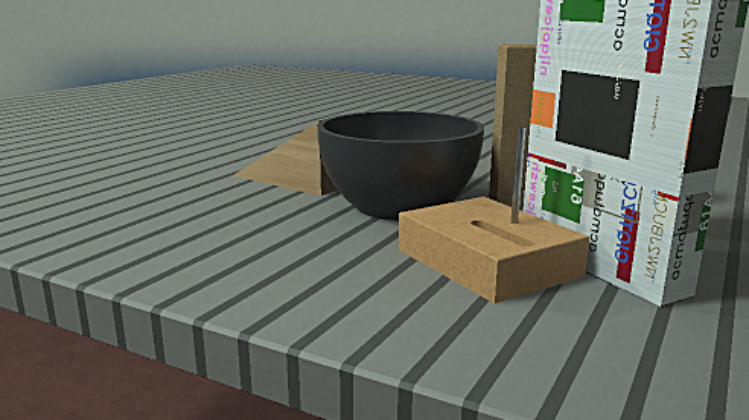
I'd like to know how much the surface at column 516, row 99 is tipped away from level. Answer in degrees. 90
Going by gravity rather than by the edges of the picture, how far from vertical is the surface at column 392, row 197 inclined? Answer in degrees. 31
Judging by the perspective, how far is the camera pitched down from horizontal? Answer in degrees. 18
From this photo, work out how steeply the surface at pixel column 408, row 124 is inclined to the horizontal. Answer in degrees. 86
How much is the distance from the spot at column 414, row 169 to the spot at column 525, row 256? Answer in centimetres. 10.4
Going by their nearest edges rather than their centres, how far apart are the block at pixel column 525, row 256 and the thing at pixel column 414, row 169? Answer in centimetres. 1.8
